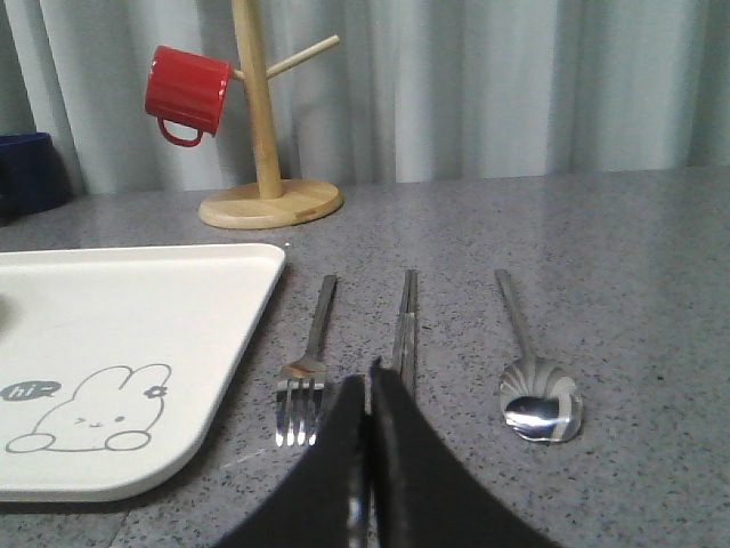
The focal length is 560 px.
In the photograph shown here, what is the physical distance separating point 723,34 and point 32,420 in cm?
70.3

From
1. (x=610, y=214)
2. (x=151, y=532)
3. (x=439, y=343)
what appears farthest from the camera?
(x=610, y=214)

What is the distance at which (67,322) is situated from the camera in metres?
0.38

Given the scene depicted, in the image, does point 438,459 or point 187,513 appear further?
point 187,513

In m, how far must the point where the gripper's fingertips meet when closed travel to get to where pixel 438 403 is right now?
0.17

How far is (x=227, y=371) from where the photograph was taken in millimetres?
286

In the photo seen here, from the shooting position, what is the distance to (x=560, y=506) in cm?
21.4

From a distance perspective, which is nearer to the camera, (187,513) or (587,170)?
(187,513)

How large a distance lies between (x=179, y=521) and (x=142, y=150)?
0.57 metres

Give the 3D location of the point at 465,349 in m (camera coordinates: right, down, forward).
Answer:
(0.059, 0.050, 0.319)

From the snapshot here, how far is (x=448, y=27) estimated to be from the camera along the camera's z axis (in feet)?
1.98

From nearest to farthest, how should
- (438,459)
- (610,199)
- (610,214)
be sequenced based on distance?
(438,459) < (610,214) < (610,199)

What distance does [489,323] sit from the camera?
1.129ft

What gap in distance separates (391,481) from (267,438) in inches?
7.73

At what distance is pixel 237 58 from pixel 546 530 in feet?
1.91

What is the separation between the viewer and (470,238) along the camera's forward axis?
1.580 ft

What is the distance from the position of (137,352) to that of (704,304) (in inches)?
13.66

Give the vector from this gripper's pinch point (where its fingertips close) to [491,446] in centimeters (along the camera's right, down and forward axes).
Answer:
(5.4, 4.9, 13.0)

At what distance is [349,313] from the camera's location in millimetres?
368

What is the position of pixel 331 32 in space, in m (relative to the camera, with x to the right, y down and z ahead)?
(-0.033, -0.248, 0.614)

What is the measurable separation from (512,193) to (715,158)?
25.0 cm

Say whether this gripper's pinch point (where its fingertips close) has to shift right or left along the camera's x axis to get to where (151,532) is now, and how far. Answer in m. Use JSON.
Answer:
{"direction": "left", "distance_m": 0.082}

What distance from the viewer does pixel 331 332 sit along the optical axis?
13.63 inches

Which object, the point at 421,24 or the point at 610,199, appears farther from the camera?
the point at 421,24

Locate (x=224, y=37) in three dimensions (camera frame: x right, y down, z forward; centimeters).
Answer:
(-15.3, -24.9, 63.0)

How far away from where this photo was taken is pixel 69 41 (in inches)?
25.19

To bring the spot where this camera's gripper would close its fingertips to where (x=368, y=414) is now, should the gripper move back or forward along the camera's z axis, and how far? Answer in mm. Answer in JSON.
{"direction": "back", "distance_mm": 21}
